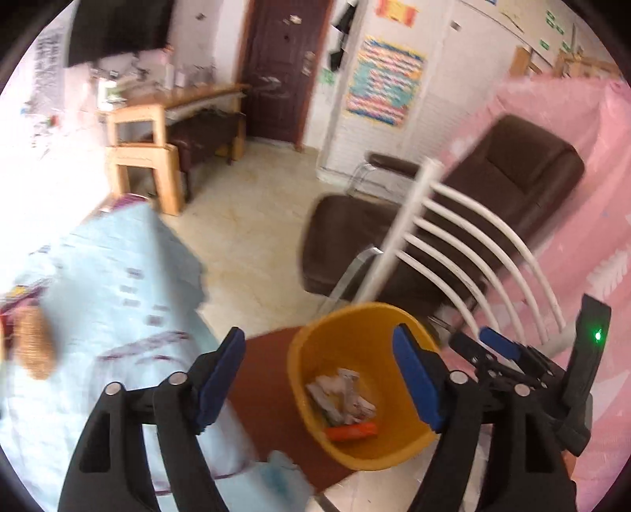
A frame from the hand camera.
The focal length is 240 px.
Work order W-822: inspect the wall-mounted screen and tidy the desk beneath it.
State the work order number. W-822
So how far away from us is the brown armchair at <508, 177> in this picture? about 52.2 centimeters
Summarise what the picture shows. Black and blue gripper arms reach toward a yellow bucket in a room with a brown chair, a white slatted rack, a wooden desk and a dark door.
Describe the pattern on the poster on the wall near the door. Rows of small multicoloured pictures
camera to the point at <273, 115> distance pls about 220.5 centimeters
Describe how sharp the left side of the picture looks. Somewhat blurry
